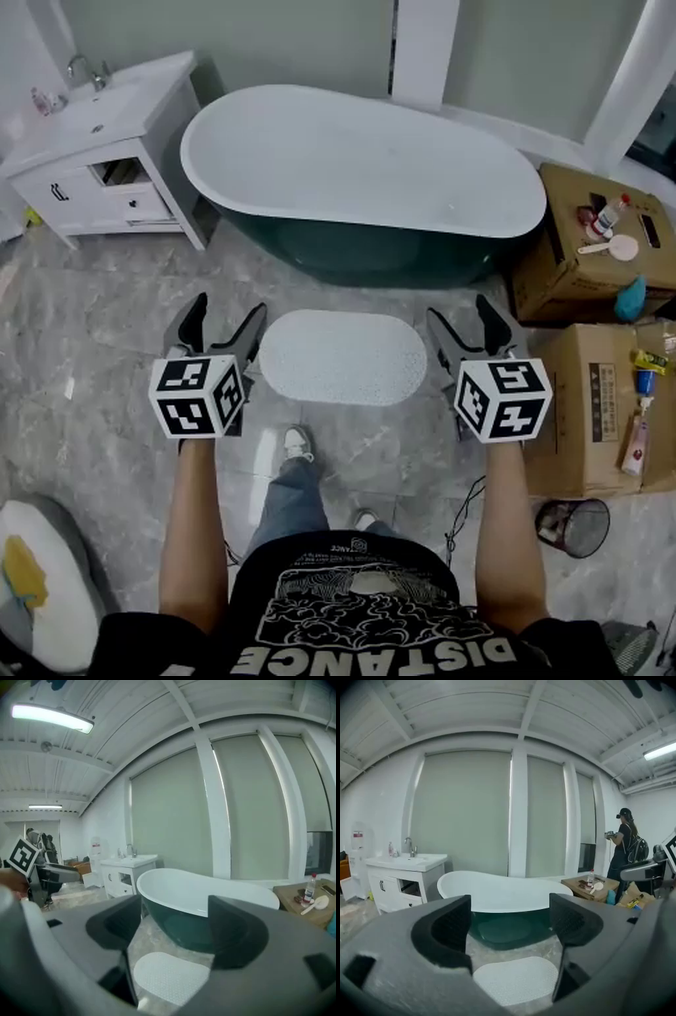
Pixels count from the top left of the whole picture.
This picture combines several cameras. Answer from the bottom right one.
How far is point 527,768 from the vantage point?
137.6cm

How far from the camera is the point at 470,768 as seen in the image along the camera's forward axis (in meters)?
1.26

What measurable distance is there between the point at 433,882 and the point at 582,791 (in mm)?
2841

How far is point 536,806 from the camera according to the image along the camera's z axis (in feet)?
4.73

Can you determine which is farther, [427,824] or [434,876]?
[427,824]

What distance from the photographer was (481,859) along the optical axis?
1.37 m

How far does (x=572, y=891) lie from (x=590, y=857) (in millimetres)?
1479

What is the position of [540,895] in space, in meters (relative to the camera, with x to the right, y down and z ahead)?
(0.412, 0.603, 1.160)

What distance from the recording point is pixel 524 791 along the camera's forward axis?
127.7 cm

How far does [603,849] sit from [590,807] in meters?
0.92

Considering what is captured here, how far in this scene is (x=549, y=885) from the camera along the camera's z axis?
115.4 centimetres

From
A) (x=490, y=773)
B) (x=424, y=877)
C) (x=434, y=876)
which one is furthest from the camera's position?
(x=490, y=773)

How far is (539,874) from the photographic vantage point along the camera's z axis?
1.52m

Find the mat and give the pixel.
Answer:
(516, 979)

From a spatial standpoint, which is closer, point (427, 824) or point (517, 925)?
point (517, 925)

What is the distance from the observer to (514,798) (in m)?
1.27

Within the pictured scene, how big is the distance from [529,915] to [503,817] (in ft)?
4.01

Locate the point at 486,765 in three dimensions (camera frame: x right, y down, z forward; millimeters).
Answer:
(-360, -1324, 1290)
